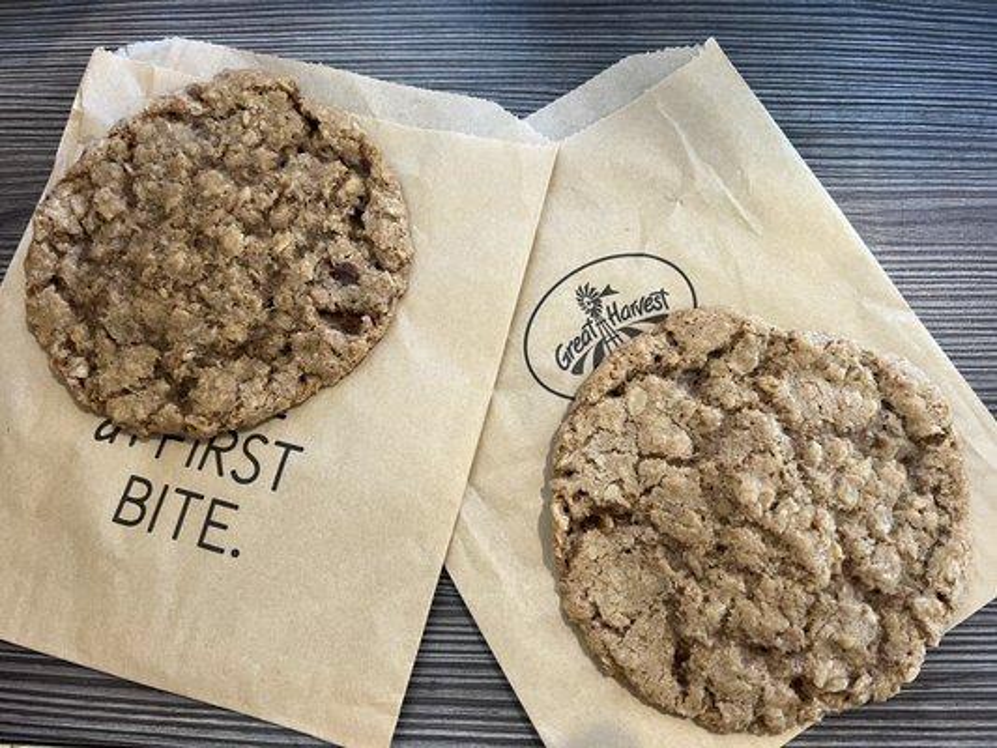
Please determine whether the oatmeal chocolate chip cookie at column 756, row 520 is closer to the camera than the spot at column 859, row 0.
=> yes
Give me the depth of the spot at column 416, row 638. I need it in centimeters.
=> Around 39.6 centimeters.
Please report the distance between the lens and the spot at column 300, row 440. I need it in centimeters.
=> 41.3 centimeters or so.
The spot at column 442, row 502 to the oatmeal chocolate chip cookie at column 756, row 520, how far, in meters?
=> About 0.088 meters.
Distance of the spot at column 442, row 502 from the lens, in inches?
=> Somewhere near 16.0 inches.
